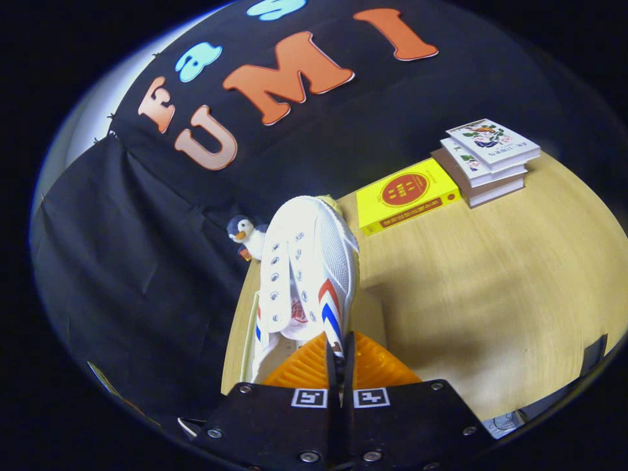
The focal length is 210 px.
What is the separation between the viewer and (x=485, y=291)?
0.840 feet

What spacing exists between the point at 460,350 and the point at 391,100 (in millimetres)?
724

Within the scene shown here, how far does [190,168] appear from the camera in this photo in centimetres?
80.6

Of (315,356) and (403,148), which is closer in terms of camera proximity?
(315,356)

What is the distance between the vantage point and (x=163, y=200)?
86.7 cm

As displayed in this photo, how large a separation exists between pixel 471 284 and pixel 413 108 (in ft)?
1.931

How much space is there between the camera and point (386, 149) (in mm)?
632

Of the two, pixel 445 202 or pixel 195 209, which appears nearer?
pixel 445 202

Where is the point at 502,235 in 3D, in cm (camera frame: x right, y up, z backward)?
(35.1, 0.4, -28.8)

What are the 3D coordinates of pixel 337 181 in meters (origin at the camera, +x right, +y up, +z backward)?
(0.082, 0.230, -0.769)

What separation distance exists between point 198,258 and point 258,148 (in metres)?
0.670

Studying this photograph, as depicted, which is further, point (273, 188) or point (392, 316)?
point (273, 188)

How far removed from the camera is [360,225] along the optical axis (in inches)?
20.28

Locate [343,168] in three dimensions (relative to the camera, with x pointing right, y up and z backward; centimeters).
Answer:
(9.8, 27.4, -72.2)

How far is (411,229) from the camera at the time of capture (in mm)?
455

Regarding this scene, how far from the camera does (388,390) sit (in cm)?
5.8

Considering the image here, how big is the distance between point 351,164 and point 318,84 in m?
0.344

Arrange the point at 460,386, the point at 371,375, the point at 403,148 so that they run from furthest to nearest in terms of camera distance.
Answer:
the point at 403,148
the point at 460,386
the point at 371,375

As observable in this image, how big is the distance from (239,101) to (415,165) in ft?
2.051

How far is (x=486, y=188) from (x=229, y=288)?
1.157m

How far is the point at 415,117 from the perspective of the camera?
517 mm

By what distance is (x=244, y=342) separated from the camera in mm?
531

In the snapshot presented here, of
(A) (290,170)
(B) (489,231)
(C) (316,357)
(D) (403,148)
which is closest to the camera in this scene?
(C) (316,357)
